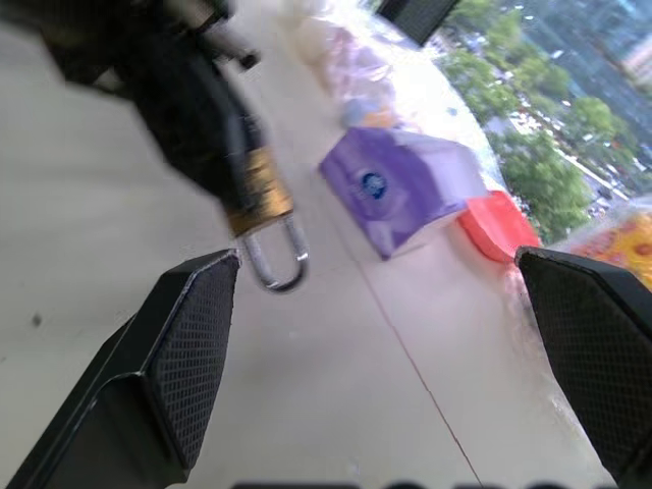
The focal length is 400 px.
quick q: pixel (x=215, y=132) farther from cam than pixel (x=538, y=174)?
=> No.
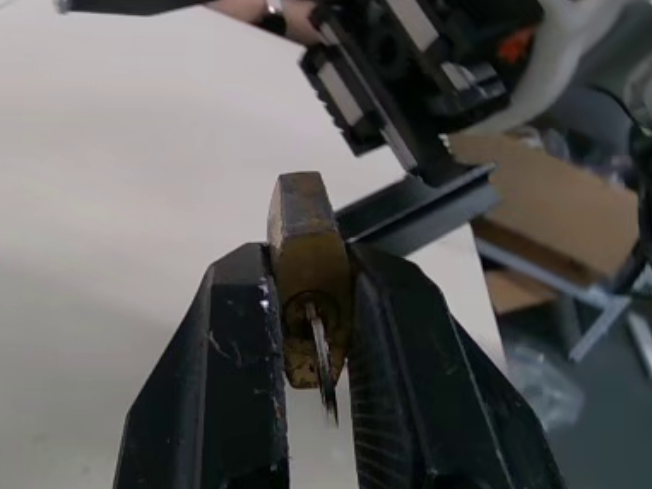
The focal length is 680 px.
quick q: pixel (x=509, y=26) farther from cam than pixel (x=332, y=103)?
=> No.
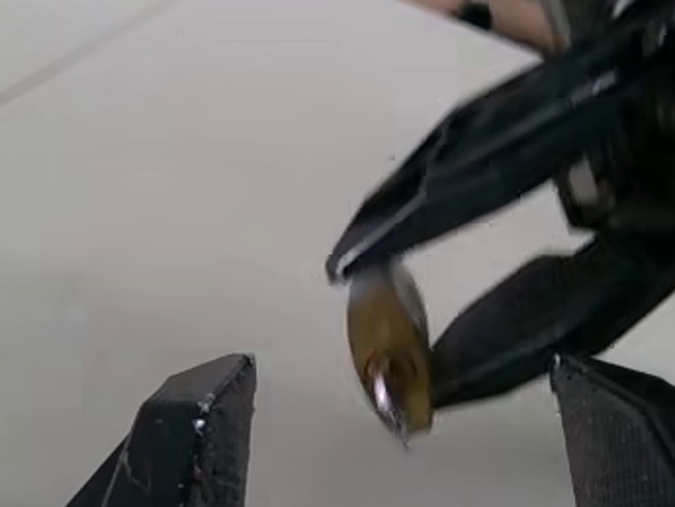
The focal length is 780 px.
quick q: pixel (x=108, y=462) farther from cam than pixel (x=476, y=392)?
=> No.
